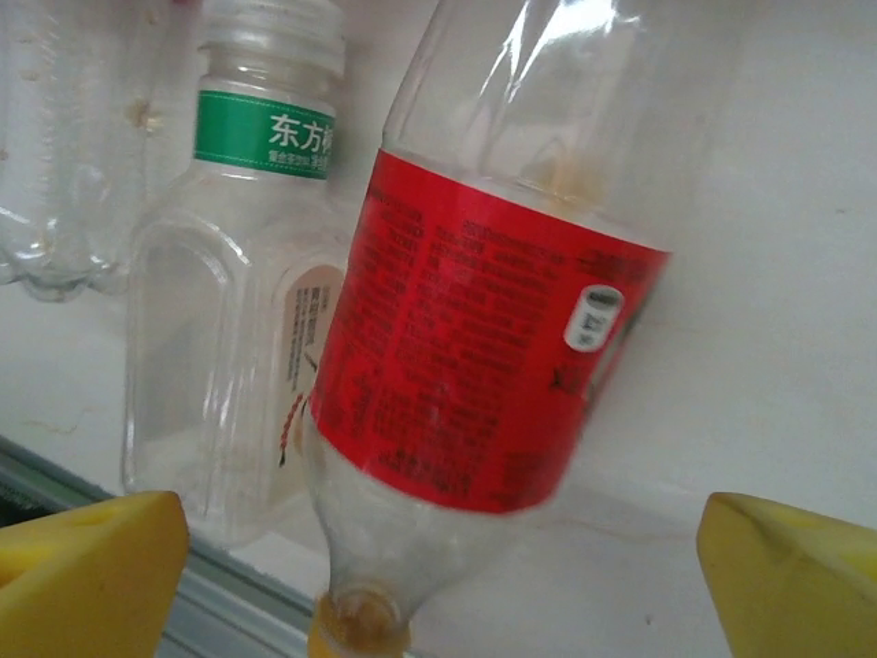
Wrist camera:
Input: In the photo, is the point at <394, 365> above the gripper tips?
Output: yes
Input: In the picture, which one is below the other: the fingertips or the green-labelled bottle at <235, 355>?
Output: the fingertips
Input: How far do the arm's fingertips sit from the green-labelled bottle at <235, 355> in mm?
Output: about 86 millimetres
